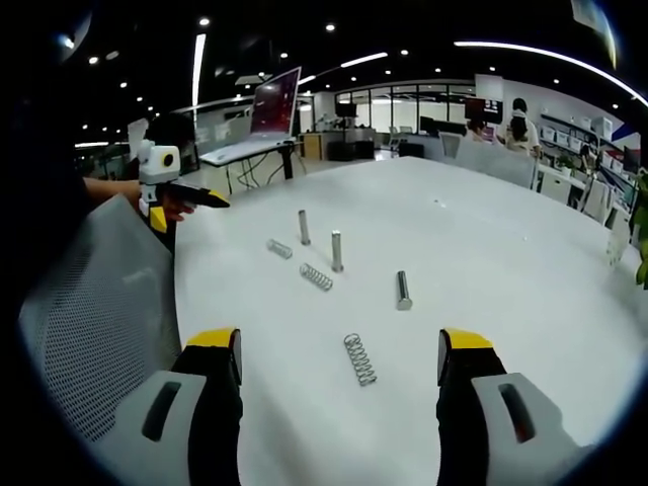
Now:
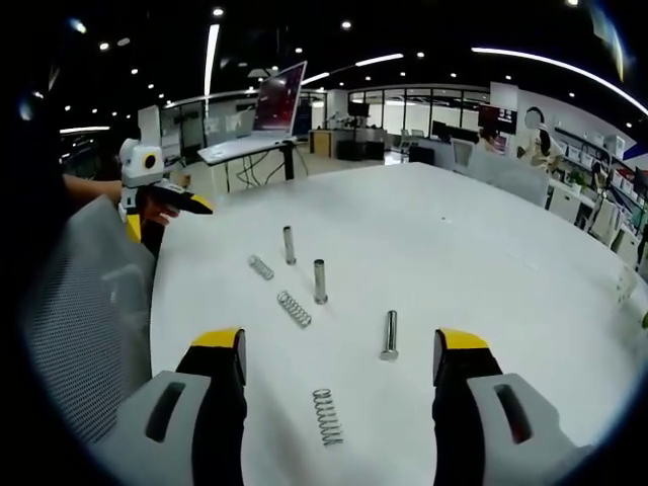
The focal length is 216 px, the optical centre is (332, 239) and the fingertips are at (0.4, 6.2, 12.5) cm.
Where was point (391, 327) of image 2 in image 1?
[402, 284]
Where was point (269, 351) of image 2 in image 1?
[296, 314]
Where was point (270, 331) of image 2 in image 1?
[295, 298]
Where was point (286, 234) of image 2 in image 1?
[301, 217]
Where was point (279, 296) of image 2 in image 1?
[301, 268]
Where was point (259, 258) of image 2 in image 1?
[277, 241]
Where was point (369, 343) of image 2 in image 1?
[384, 298]
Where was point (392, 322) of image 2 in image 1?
[402, 280]
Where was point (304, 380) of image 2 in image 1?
[332, 332]
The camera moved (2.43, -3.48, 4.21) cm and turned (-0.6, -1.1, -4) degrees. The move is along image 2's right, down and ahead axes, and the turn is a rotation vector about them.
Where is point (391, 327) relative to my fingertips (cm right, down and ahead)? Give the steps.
Same point in image 1: (402, 284)
Lens distortion: too large to triangulate
Depth by eye ≈ 20.7 cm
Right of the camera ≈ 6.1 cm
Down from the camera ≈ 9.2 cm
Offset = (right, down, depth) - fingertips = (6.1, 9.2, 20.7) - (0.4, 6.2, 12.5) = (5.7, 3.0, 8.2) cm
Between the fingers? no
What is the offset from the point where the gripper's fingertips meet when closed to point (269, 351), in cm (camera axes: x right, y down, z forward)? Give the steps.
Same point in image 1: (296, 314)
Lens distortion: too large to triangulate
Depth by eye ≈ 18.9 cm
Right of the camera ≈ -6.3 cm
Down from the camera ≈ 11.2 cm
Offset = (right, down, depth) - fingertips = (-6.3, 11.2, 18.9) - (0.4, 6.2, 12.5) = (-6.7, 5.0, 6.4) cm
Between the fingers? no
